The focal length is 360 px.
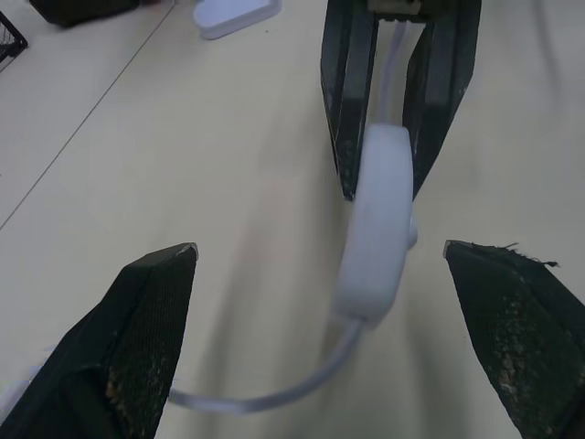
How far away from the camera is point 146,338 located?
2.73 inches

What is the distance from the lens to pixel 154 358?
7.2 cm

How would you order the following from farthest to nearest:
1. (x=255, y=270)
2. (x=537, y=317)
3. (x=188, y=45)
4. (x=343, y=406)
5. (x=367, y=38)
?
1. (x=188, y=45)
2. (x=255, y=270)
3. (x=343, y=406)
4. (x=367, y=38)
5. (x=537, y=317)

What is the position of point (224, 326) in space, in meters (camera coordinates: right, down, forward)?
(-0.031, 0.048, 0.164)

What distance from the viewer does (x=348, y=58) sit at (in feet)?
0.345

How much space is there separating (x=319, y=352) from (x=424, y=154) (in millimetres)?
90

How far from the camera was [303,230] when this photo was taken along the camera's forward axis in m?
0.181

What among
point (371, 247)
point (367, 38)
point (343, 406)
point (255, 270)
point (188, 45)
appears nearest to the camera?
point (371, 247)

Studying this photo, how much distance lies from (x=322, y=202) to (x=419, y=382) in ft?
0.308

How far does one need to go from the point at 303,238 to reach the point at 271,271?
0.023m

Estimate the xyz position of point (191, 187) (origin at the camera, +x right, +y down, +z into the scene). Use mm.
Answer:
(-61, -20, 217)

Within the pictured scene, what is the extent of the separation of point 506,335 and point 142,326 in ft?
0.238

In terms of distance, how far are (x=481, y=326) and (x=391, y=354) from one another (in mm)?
61

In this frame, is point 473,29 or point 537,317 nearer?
point 537,317

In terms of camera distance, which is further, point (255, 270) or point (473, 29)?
point (255, 270)

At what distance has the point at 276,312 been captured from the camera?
161mm

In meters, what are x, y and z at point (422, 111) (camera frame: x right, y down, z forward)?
(0.037, -0.031, 0.101)

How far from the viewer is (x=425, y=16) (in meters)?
0.118

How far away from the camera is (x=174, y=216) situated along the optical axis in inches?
8.20

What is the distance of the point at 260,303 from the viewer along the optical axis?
16.6cm

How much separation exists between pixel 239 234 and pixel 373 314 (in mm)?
113

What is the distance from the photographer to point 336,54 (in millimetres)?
108

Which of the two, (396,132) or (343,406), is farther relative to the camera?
(343,406)
